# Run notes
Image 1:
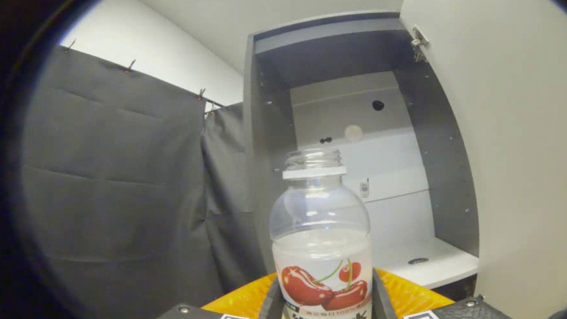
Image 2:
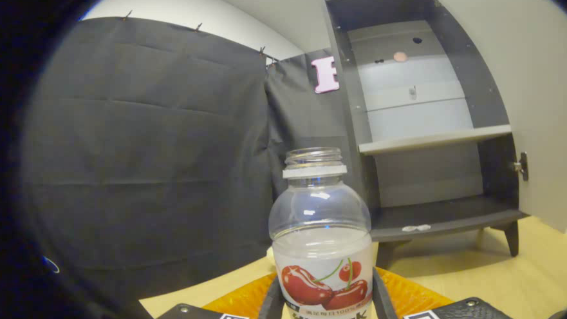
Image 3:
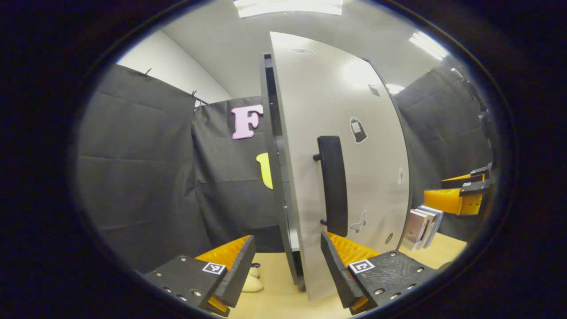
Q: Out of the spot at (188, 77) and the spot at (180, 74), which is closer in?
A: The spot at (180, 74) is closer.
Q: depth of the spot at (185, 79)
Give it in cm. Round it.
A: Depth: 129 centimeters.
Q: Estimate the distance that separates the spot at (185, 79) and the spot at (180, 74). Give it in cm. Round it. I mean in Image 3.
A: 15 centimeters or so.
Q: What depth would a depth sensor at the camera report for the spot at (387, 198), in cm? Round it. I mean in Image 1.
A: That's 51 centimeters.
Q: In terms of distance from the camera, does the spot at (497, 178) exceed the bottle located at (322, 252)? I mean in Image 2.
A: Yes
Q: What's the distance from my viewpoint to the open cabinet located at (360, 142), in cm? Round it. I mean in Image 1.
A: About 54 centimeters from the camera.
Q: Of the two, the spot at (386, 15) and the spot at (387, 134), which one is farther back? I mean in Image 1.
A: The spot at (387, 134), I'd say.
